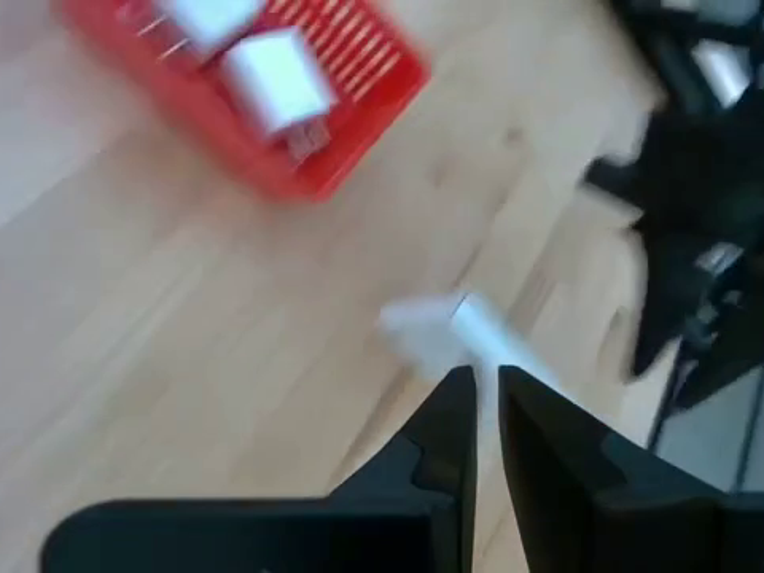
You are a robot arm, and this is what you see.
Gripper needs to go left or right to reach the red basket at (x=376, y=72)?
Left.
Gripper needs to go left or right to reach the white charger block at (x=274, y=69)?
Left.
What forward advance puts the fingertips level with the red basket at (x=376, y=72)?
21.4 centimetres.
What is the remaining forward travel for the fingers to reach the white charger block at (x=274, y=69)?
18.1 centimetres.
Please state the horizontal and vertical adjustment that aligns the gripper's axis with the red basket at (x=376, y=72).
Left: 4.4 centimetres, up: 7.2 centimetres.
